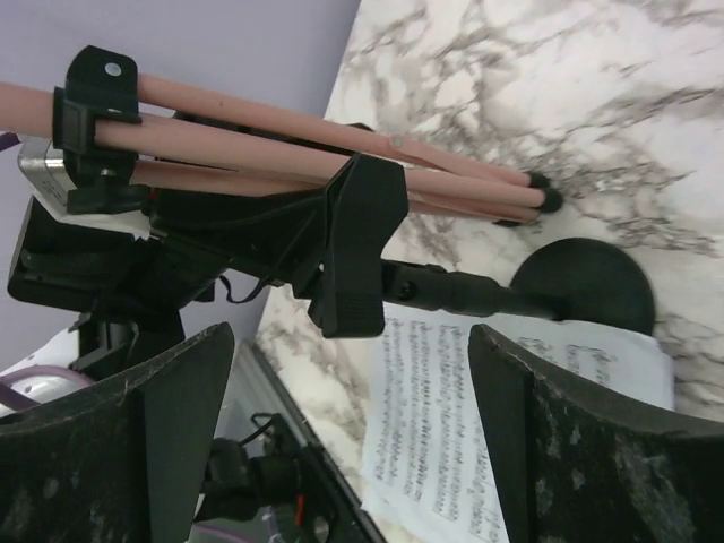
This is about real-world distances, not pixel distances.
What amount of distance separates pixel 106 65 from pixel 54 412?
16.9 centimetres

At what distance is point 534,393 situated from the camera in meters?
0.089

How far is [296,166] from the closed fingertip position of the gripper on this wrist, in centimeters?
10.8

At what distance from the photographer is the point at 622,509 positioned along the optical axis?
0.061 m

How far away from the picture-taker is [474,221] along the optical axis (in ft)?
1.386

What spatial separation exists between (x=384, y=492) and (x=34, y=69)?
0.629 m

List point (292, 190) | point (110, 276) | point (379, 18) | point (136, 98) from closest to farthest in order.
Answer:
point (136, 98), point (292, 190), point (110, 276), point (379, 18)

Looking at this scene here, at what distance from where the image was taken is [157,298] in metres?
0.331

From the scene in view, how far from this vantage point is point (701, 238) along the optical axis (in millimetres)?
275

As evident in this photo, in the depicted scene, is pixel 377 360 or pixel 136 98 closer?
pixel 136 98

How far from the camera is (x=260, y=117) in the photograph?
22.6 cm

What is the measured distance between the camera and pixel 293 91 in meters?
0.683

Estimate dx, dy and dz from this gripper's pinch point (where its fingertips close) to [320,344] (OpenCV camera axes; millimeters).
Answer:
(-55, 76, 460)

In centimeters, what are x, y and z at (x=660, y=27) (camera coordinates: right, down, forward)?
(20.9, -17.5, 31.1)

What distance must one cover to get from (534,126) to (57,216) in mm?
359

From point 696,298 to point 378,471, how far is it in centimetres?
34.2

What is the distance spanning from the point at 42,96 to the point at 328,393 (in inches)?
18.53

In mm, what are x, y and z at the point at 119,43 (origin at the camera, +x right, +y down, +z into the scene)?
(-310, -291, 551)

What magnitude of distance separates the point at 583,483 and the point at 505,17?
463 mm

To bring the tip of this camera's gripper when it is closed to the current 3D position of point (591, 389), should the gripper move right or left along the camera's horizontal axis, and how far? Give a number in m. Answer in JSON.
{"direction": "right", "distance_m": 0.051}

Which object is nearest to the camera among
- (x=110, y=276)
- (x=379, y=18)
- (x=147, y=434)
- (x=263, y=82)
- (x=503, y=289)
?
(x=147, y=434)

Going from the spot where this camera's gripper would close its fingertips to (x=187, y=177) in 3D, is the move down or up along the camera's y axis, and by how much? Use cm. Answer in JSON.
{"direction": "up", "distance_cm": 6.8}

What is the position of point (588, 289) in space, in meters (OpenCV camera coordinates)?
(0.156, 0.010, 0.309)

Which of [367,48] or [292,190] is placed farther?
[367,48]

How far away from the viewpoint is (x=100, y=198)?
0.189 m

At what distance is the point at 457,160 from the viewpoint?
0.973ft

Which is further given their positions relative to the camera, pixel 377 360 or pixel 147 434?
pixel 377 360
